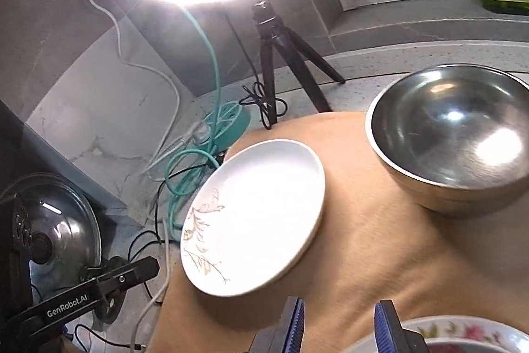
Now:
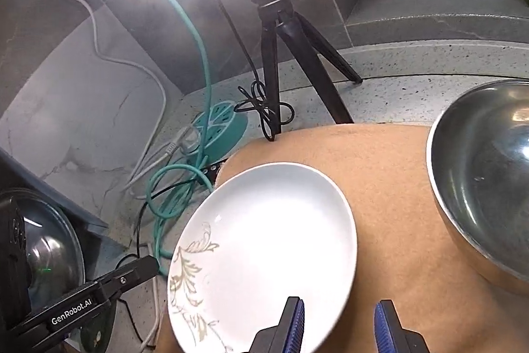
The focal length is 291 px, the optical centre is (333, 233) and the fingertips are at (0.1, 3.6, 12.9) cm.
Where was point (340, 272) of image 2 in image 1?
[313, 213]
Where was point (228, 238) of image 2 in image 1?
[232, 201]
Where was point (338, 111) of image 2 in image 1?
[321, 104]
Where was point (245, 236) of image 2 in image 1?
[246, 198]
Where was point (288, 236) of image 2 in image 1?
[278, 194]
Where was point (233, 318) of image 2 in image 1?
[233, 258]
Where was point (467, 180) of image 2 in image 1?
[403, 136]
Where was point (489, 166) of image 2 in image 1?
[421, 126]
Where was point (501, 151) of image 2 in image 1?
[429, 115]
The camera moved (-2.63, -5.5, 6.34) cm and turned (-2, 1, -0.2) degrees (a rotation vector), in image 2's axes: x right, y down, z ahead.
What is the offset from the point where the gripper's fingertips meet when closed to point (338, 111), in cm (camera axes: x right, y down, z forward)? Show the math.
In image 1: (321, 104)
Lens distortion: too large to triangulate
Estimated depth: about 26.0 cm
Right of the camera: about 0.5 cm
Down from the camera: about -11.6 cm
From the fingertips = (right, down, depth) - fingertips = (0.5, -11.6, 26.0) - (0.1, 3.6, 12.9) = (0.4, -15.2, 13.1) cm
Would the fingertips close on that exact spot? no
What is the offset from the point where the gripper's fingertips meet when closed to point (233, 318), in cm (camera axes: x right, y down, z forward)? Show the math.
In image 1: (233, 258)
Lens distortion: too large to triangulate
Estimated depth: about 21.8 cm
Right of the camera: about -8.0 cm
Down from the camera: about 6.8 cm
From the fingertips = (right, down, depth) - fingertips = (-8.0, 6.8, 21.8) - (0.1, 3.6, 12.9) = (-8.1, 3.2, 8.9) cm
Would the fingertips close on that exact spot? no
